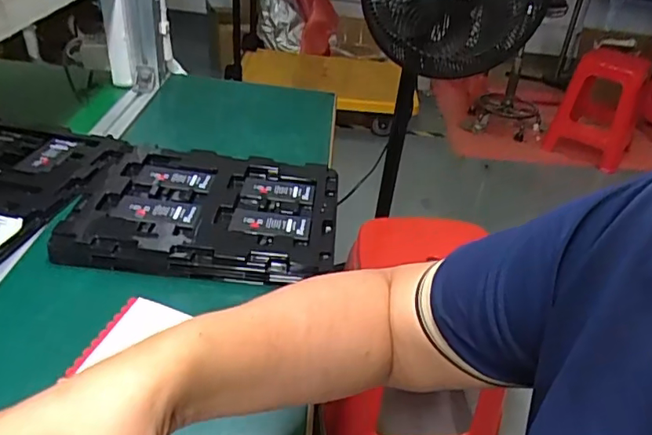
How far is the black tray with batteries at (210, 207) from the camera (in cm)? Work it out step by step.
Endpoints: (57, 223), (334, 244)
Real span ≈ 31.4 cm
Apparent span = √((334 − 57)² + (244 − 223)²) = 278 px
Focal length ≈ 550 px
Distance from the camera = focal length × real span / apparent span = 550 × 31.4 / 278 = 62.1 cm
